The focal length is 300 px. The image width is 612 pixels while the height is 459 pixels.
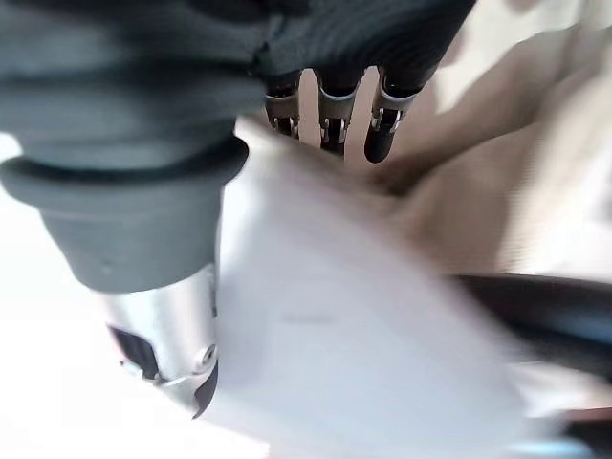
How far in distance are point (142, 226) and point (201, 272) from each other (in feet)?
0.063

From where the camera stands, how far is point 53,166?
0.184 ft

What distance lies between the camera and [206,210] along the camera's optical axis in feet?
0.221

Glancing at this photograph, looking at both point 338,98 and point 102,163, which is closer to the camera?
point 102,163

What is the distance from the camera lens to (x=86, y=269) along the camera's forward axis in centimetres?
6.9

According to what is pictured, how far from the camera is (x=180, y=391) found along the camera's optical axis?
0.090m

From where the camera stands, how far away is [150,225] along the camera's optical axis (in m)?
0.063

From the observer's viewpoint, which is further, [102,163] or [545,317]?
[545,317]

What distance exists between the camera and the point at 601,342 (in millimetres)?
153

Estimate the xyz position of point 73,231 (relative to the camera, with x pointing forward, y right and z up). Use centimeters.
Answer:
(6.4, -4.6, 0.3)

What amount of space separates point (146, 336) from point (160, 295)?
0.013 m

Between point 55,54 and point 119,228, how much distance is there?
0.102 feet

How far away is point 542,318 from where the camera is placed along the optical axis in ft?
0.511

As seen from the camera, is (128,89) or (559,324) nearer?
(128,89)

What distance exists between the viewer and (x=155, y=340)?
7.9 cm

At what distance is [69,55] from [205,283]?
0.177 ft

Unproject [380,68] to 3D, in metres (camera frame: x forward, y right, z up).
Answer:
(0.092, 0.027, 0.053)

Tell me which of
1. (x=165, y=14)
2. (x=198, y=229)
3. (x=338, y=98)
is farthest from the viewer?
(x=338, y=98)

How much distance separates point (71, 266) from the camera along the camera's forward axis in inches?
2.82

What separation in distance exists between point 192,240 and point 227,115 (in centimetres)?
2.9

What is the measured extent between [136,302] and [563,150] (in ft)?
0.647

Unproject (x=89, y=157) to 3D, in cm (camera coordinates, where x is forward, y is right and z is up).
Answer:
(5.4, -3.6, 1.6)

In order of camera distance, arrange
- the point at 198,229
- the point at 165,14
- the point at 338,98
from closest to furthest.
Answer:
the point at 165,14
the point at 198,229
the point at 338,98
